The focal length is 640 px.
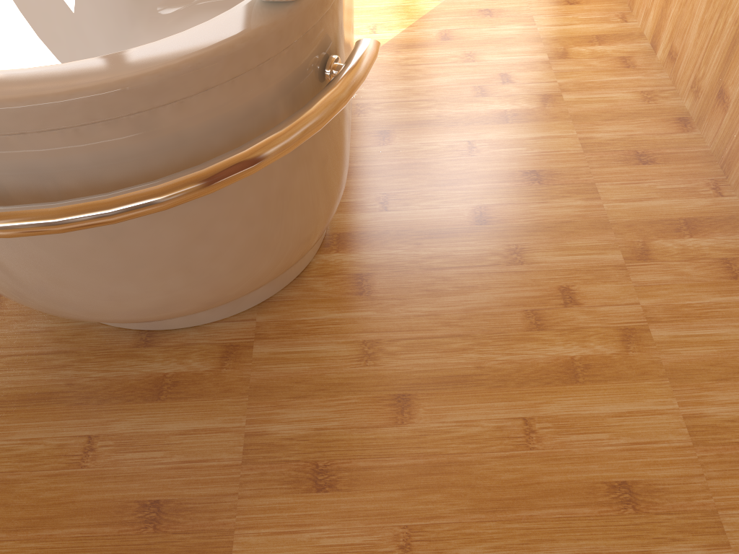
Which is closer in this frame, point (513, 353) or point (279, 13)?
point (279, 13)

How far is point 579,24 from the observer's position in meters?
2.11

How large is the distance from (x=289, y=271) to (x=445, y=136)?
0.64 m

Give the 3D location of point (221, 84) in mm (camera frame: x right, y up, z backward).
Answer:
(-194, 252, -836)

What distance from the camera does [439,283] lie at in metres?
1.44

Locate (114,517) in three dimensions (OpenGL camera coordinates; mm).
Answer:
(-449, -424, -1127)

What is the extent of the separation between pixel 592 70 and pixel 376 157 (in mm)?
762

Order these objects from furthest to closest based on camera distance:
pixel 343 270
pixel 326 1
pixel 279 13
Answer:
pixel 343 270 > pixel 326 1 > pixel 279 13

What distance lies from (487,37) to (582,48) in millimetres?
300

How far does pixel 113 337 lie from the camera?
4.51 ft

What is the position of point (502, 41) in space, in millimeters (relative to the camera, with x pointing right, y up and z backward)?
(430, 760, -2065)

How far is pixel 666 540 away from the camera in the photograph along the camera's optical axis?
3.52ft

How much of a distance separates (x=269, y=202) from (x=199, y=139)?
0.20 m

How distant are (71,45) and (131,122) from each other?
109 centimetres

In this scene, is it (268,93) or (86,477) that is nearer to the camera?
(268,93)

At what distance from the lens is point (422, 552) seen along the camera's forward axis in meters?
1.07

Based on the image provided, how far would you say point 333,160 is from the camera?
116cm

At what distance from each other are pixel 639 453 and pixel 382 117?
1.12m

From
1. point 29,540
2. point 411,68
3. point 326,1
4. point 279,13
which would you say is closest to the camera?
point 279,13

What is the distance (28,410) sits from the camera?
1268mm

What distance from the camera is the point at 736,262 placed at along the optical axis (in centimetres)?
145

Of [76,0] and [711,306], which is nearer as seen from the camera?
[711,306]

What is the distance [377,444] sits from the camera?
1198 mm
